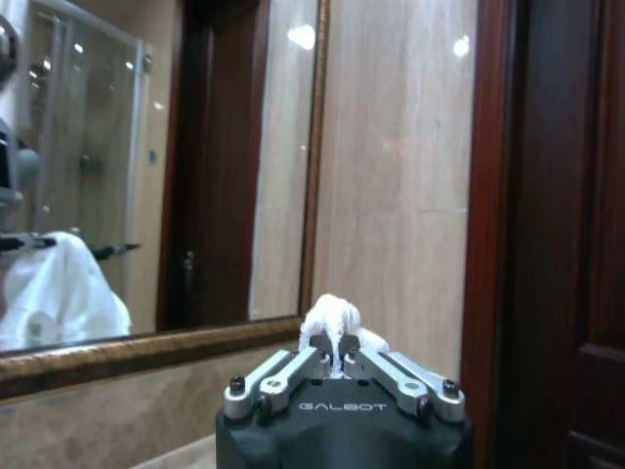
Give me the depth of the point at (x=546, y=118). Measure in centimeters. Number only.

69.6

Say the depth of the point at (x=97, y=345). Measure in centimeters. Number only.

49.7

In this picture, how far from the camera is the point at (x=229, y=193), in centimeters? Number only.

144.7

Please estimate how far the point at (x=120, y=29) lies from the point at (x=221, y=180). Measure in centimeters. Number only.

119.4

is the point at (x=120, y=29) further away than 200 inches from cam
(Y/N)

N

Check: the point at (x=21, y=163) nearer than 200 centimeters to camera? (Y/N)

Y

